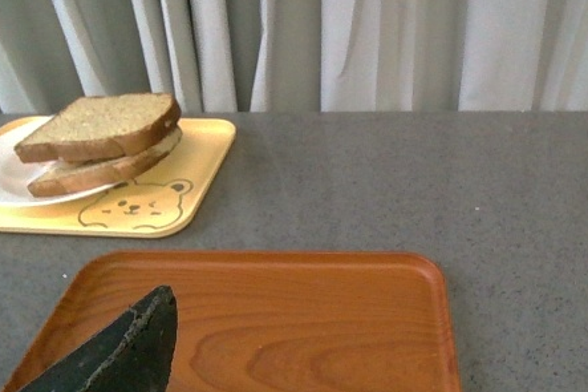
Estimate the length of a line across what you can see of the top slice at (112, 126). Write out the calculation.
Actual size ~ 14.5 cm
Opposite edges: (32, 133), (175, 122)
Size in pixels = sqrt((175 - 32)**2 + (133 - 122)**2) = 143 px
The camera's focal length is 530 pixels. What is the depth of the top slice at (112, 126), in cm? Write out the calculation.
Depth = focal length * actual size / size in pixels = 530 * 14.5 / 143 = 53.7 cm
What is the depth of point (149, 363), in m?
0.086
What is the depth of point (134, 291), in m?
0.438
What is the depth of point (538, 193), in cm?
55.0
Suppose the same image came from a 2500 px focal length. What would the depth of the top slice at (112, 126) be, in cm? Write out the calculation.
Depth = focal length * actual size / size in pixels = 2500 * 14.5 / 143 = 253.5 cm
